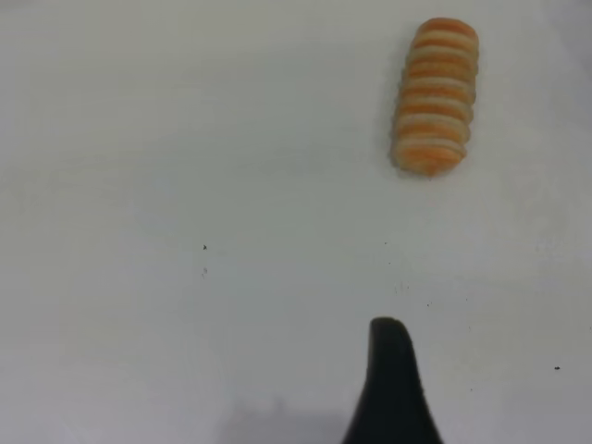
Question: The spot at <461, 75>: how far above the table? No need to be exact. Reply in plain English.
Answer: The spot at <461, 75> is 3 centimeters above the table.

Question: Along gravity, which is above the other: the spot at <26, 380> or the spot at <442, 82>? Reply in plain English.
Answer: The one that's higher is the spot at <442, 82>.

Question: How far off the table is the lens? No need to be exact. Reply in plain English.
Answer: The camera is 46 centimeters above the table.

